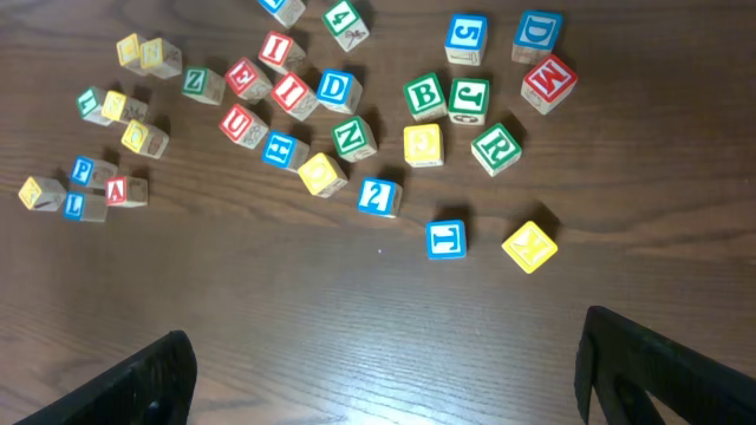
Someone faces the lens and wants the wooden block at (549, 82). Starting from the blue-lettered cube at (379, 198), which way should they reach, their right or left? left
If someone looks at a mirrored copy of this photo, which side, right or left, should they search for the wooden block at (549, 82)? left
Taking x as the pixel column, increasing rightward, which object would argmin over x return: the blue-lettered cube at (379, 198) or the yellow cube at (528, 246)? the blue-lettered cube
